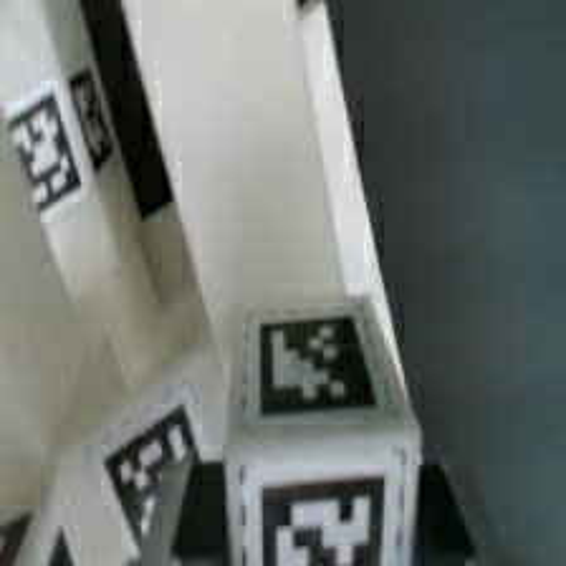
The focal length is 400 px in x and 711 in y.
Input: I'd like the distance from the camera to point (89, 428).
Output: It's 10.1 cm away.
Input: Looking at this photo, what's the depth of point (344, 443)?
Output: Roughly 6.0 cm from the viewpoint.
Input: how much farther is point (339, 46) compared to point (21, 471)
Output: About 8.4 cm.
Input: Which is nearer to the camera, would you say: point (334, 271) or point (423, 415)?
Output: Point (334, 271), by the look of it.
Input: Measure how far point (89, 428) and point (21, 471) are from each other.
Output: Close to 1.5 cm.
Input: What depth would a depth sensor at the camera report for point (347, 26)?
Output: About 17.7 cm.
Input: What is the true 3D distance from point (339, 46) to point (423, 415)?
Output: 12.4 cm or so.
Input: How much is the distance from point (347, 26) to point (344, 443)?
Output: I get 14.1 cm.
